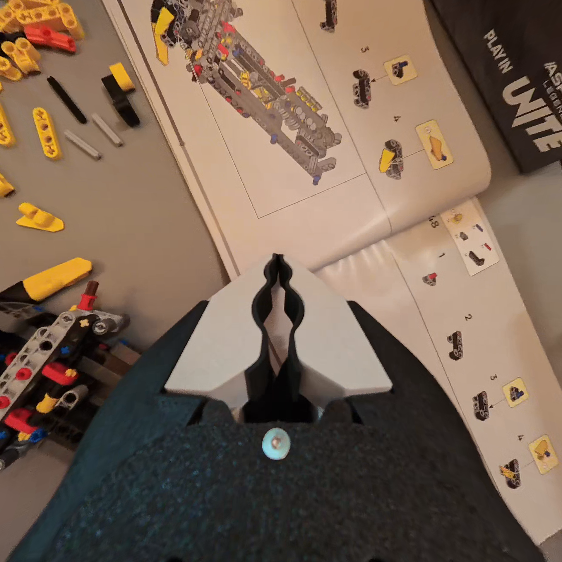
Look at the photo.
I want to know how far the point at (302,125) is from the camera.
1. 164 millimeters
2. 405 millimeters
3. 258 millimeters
1
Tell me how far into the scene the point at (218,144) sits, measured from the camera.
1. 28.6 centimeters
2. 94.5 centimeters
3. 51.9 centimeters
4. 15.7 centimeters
4
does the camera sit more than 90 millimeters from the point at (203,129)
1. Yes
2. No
1
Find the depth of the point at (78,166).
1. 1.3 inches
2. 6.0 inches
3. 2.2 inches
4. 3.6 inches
2
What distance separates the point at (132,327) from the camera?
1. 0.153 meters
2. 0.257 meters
1
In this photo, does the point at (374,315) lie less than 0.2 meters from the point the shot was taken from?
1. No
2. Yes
2
